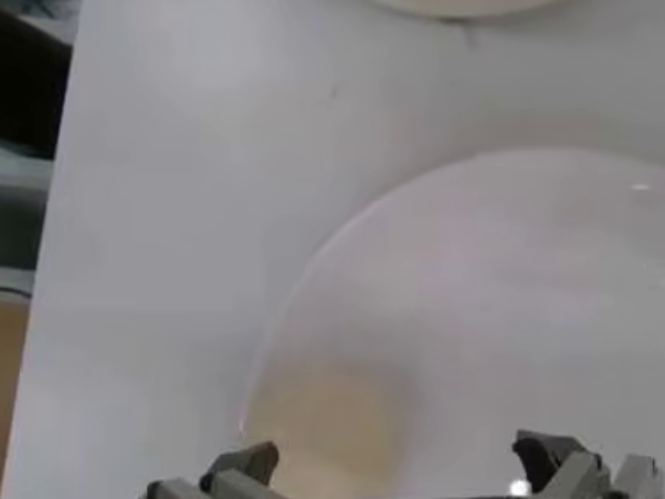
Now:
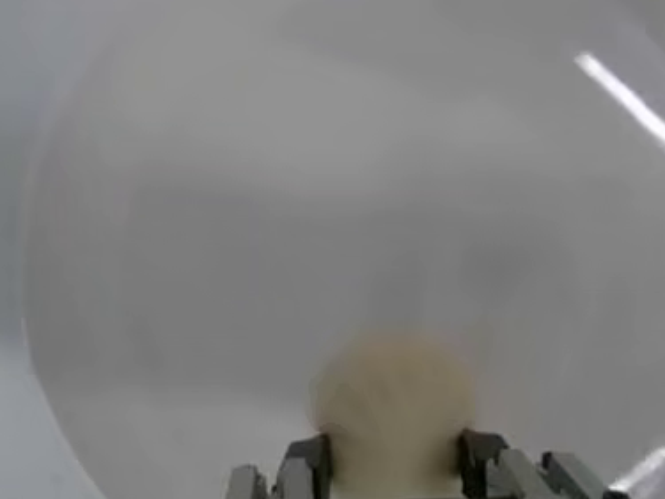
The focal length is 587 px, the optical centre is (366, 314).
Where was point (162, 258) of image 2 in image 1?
[338, 460]
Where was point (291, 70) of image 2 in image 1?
[444, 293]
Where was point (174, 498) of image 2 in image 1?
out of view
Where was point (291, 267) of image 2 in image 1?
[448, 466]
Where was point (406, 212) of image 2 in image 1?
[549, 414]
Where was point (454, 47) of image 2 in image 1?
[590, 263]
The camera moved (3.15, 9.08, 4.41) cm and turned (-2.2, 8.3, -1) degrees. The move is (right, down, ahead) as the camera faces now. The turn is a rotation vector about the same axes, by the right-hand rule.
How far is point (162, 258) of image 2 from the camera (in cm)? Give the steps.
Match in image 1: (338, 460)
Lens distortion: small
Without the rotation = (338, 460) rotated by (2.2, -8.3, 1) degrees = (250, 437)
Parallax in y = 437 - 258 = 179 px
Pixels from centre = 437 - 314 = 123 px
Depth = (focal length * move down - pixels from centre * move ahead) / parallax = (587 * 9.08 - 123 * 4.41) / 179 = (5329.96 - 542.43) / 179 = 4787.53 / 179 = 26.7 cm
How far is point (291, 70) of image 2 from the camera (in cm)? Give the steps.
Match in image 1: (444, 293)
Lens distortion: small
Without the rotation = (444, 293) rotated by (2.2, -8.3, 1) degrees = (359, 271)
Parallax in y = 271 - 70 = 201 px
Pixels from centre = 271 - 314 = -43 px
Depth = (focal length * move down - pixels from centre * move ahead) / parallax = (587 * 9.08 - (-43) * 4.41) / 201 = (5329.96 - (-189.63)) / 201 = 5519.59 / 201 = 27.5 cm
